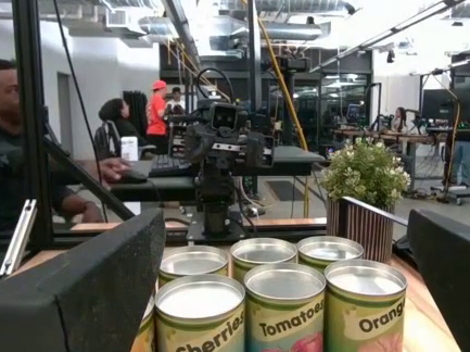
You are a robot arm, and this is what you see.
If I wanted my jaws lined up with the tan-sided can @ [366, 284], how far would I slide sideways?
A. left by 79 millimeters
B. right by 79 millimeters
B. right by 79 millimeters
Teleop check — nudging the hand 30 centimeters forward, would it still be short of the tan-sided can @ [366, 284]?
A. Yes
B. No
B. No
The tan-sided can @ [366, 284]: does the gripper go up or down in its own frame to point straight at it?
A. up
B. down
B. down
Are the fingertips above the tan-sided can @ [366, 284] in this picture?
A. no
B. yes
B. yes
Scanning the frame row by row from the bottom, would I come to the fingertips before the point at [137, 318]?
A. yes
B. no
B. no
